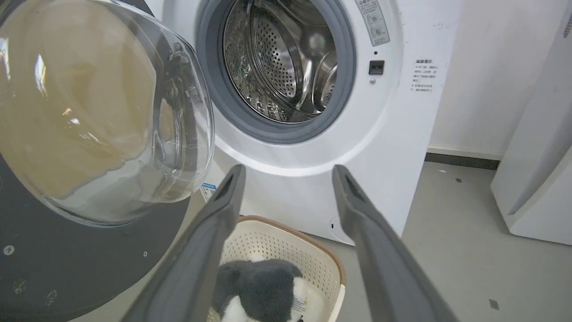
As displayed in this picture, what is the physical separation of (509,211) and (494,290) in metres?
0.235

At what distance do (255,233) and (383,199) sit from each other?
1.034 feet

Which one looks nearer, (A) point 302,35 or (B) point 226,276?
(B) point 226,276

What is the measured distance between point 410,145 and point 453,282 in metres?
0.391

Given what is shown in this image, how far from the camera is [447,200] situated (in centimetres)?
71.8

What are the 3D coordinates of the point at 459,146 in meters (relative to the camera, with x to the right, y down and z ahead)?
(0.656, -0.047, 0.812)

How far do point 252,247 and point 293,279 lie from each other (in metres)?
0.179

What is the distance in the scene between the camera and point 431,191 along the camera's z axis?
0.760 m

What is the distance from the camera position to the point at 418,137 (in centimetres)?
36.6

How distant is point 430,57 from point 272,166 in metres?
0.380

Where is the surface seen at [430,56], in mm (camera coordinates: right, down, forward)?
(202, -142, 300)

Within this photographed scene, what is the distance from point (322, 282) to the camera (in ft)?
1.561

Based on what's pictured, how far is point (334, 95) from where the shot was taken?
0.401 metres

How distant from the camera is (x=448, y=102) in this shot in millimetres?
753

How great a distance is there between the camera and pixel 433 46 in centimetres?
29.3

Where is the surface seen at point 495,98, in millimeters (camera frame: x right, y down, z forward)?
(687, -195, 689)

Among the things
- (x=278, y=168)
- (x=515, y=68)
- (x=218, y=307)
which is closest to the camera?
(x=218, y=307)

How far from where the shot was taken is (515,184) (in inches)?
22.73

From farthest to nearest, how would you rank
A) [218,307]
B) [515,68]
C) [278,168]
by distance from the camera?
1. [515,68]
2. [278,168]
3. [218,307]

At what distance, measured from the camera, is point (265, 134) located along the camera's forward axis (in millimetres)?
519

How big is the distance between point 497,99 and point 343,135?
0.643 metres

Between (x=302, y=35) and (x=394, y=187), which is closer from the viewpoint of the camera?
(x=394, y=187)

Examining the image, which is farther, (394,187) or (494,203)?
(494,203)
